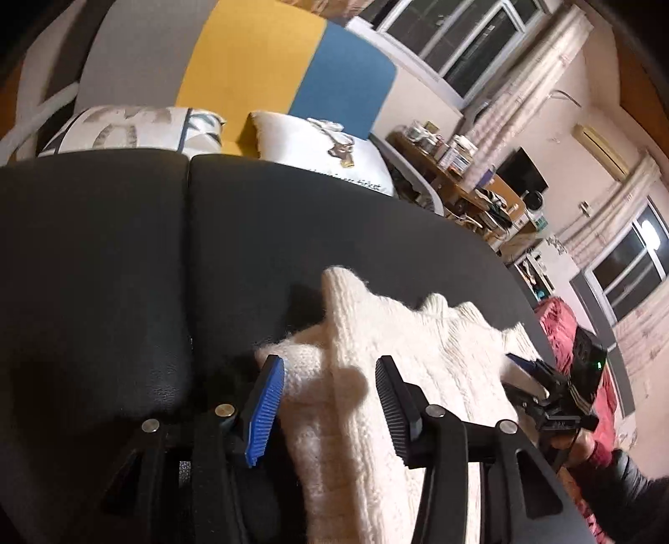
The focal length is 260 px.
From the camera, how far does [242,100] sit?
62.5 centimetres

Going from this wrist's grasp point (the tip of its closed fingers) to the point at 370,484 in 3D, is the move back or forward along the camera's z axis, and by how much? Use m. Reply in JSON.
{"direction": "back", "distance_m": 0.031}

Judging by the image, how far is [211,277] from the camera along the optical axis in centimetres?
19.4

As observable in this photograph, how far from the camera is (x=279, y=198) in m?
0.301

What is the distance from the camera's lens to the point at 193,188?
0.241 m

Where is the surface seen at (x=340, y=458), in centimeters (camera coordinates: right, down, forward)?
(0.6, 8.6, 11.4)

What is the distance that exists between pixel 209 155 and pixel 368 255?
0.846 feet

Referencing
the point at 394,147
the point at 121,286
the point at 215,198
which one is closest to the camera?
the point at 121,286

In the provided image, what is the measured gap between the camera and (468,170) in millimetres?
1432

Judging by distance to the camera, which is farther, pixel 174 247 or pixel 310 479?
pixel 174 247

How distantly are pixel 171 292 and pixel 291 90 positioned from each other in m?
0.840

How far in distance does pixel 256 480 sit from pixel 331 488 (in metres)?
0.047

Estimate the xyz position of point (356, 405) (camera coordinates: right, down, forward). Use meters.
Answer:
(0.015, 0.059, 0.126)

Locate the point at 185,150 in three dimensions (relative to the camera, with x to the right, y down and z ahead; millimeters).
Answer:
(-316, -314, 444)

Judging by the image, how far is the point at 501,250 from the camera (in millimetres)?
2380

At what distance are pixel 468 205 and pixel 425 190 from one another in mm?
793

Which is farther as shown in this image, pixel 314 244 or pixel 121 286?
pixel 314 244

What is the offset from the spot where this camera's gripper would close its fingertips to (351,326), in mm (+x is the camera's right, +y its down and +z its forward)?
(14, -13, 30)

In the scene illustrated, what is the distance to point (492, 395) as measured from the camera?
21.2 cm

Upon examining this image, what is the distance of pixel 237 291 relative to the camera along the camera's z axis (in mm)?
198

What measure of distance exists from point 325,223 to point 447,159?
4.162 ft

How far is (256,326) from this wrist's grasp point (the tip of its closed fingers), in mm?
79

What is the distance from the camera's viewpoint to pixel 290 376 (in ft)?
0.441

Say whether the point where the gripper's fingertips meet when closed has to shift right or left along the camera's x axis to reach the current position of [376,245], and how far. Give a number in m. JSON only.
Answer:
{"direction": "right", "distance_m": 0.065}

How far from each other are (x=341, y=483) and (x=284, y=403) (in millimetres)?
54

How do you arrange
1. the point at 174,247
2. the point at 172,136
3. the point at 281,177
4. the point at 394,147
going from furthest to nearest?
1. the point at 394,147
2. the point at 172,136
3. the point at 281,177
4. the point at 174,247

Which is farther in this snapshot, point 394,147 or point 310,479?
point 394,147
